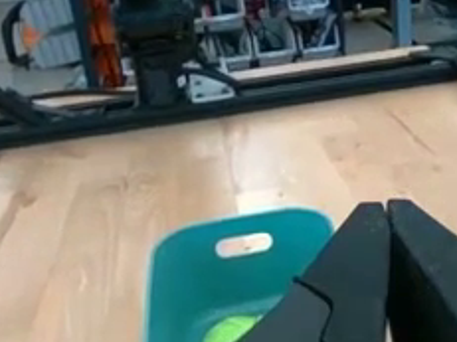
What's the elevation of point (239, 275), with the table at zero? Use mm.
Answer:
31 millimeters.
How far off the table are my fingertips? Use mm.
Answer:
199 millimeters.
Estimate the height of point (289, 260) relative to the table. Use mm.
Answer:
36 millimeters.
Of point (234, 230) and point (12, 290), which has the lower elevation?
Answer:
Point (12, 290).
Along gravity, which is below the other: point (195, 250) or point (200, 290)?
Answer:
Point (200, 290).
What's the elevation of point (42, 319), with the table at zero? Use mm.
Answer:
0 millimeters.
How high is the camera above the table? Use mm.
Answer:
258 millimeters.
